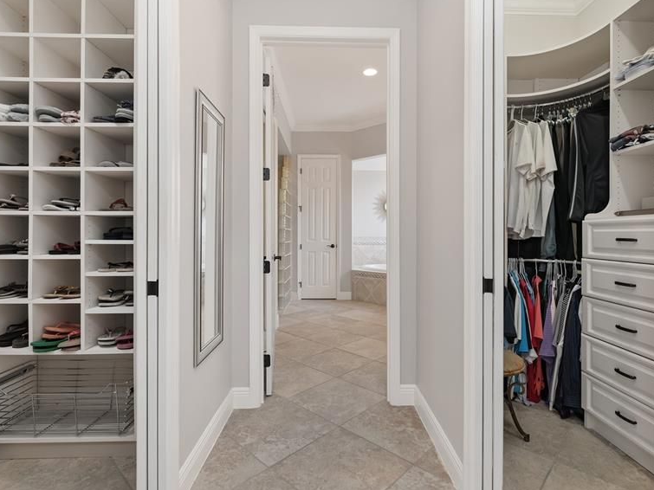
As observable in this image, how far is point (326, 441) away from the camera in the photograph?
1932 mm

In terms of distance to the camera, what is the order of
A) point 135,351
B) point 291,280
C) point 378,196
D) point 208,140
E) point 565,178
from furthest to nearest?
point 378,196 > point 291,280 > point 565,178 > point 208,140 > point 135,351

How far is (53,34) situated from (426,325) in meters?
2.54

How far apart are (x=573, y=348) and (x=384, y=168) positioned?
5778 mm

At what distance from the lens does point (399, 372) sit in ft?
7.64

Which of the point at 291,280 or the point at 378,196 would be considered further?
the point at 378,196

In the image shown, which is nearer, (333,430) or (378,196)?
(333,430)

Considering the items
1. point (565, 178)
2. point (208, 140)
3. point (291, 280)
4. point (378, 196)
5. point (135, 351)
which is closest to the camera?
point (135, 351)

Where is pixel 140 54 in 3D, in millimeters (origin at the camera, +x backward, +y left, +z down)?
(-1376, 717, -737)

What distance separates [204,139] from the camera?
1.82m

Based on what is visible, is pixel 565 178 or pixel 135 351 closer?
pixel 135 351

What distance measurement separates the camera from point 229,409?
7.32 ft

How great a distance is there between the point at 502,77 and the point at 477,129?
0.23 metres

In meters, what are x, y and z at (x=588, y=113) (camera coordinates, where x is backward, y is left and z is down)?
(-2.09, -1.60, -0.80)

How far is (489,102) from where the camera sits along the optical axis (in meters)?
1.39

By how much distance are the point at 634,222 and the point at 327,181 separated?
184 inches

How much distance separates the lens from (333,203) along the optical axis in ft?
19.7

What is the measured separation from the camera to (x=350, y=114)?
5.40 metres

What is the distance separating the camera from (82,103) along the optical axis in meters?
1.84

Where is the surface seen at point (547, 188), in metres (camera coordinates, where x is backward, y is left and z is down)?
(-2.23, -1.42, -0.37)

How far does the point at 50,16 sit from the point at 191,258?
1.56 metres

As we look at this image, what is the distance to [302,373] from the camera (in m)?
2.86

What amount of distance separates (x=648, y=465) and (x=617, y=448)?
0.18 metres
